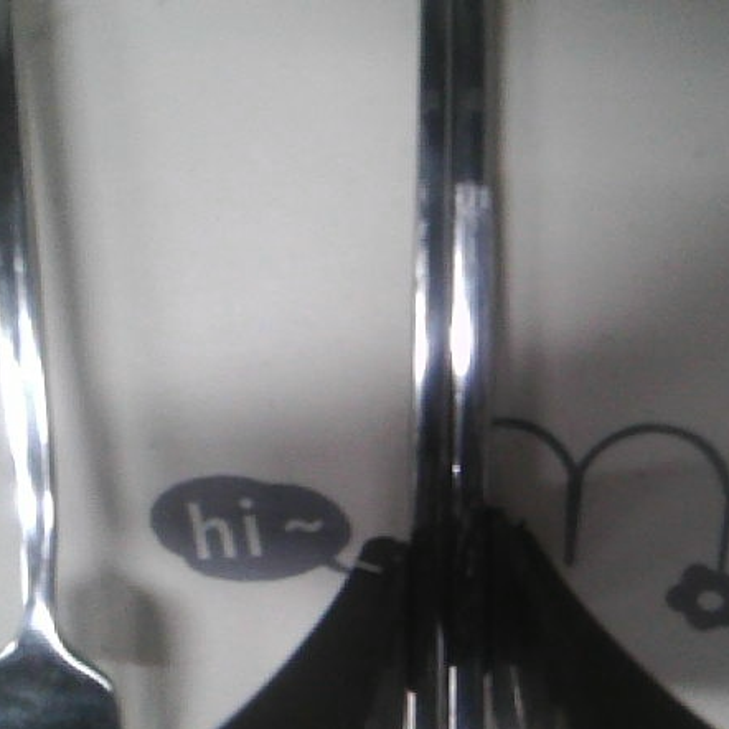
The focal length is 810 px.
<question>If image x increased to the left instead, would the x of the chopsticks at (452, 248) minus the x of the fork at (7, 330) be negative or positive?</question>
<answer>Negative.</answer>
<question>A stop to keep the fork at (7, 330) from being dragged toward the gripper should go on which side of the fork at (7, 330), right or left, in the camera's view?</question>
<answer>Right.</answer>
